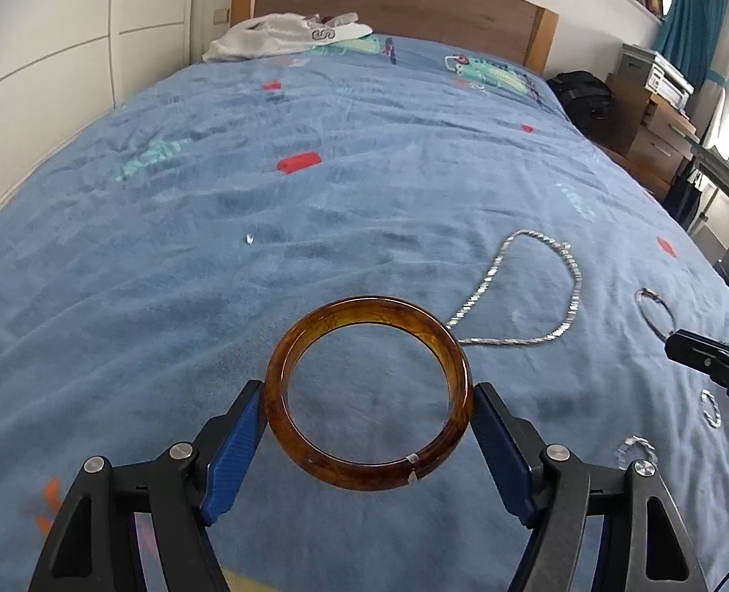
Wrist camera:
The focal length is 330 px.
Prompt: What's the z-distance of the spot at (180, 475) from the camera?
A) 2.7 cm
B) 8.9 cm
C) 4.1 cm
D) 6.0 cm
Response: D) 6.0 cm

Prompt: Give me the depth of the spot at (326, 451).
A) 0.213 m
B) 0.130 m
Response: B) 0.130 m

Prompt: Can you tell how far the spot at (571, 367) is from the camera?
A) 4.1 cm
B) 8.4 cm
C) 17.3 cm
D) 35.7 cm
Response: C) 17.3 cm

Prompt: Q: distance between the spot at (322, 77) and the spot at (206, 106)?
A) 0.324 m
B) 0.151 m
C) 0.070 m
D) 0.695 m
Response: A) 0.324 m

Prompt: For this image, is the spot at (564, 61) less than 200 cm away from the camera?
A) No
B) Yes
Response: B) Yes

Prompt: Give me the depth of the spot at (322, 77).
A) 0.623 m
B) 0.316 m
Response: A) 0.623 m

